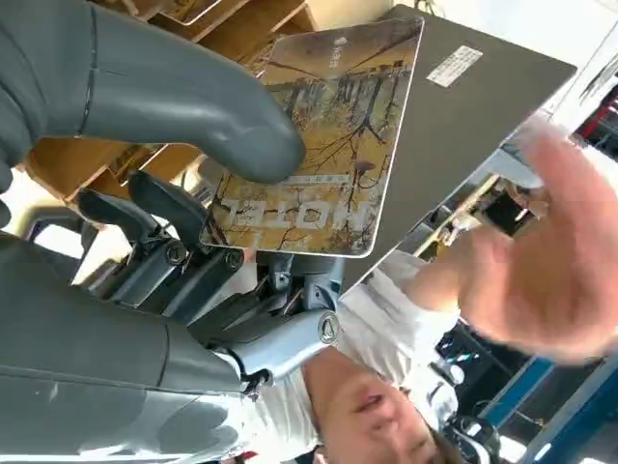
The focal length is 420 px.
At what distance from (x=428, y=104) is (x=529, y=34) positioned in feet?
0.799

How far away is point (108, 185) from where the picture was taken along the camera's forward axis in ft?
0.919

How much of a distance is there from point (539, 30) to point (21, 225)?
66.4 cm

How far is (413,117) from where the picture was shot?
45.9cm

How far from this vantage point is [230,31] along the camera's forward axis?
27.8cm

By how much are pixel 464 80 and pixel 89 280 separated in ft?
1.650

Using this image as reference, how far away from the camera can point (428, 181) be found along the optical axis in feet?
1.368

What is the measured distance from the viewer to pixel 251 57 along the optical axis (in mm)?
270

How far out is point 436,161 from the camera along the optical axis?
0.425 metres

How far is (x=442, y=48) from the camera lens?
496 millimetres

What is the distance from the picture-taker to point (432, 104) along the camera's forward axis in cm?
46.1

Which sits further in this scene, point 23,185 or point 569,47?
point 569,47

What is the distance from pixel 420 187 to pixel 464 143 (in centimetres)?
6.7

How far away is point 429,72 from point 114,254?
43.8 cm

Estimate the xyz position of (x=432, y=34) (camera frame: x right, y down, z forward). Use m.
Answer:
(0.150, -0.242, 0.513)

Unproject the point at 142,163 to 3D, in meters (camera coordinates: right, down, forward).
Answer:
(-0.097, -0.040, 0.240)

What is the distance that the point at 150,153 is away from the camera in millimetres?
243

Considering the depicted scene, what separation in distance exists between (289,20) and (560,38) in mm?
446

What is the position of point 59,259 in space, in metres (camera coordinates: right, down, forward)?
(-0.269, 0.030, 0.440)
